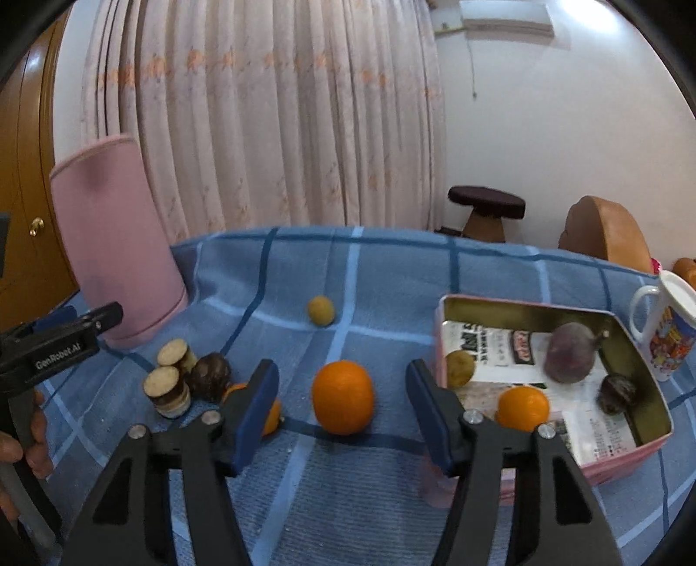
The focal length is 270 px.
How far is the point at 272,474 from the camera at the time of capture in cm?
13.2

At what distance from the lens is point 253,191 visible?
106.6 cm

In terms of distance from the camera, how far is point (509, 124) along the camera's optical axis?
60.86 inches

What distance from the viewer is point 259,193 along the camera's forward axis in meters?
1.079

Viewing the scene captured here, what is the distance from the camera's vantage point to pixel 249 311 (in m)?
0.273

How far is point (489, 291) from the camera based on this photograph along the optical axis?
236 millimetres

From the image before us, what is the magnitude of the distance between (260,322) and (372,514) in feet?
0.664

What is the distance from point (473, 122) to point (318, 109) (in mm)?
1606

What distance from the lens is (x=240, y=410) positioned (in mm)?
78

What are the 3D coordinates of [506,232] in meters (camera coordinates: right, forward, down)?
(1.545, 2.065, -0.609)

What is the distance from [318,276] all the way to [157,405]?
201mm

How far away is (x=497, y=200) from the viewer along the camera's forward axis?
60.13 inches

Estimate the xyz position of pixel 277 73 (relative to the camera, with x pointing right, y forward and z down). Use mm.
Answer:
(-278, 858, -1011)

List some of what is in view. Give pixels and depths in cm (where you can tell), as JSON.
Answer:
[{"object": "blue checked cloth", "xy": [392, 279], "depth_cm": 26.2}, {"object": "orange", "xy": [342, 396], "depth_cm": 14.3}, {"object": "pink tin", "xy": [609, 462]}]

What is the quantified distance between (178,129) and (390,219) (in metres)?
1.485

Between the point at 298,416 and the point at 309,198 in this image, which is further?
the point at 309,198

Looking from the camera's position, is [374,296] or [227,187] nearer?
[374,296]
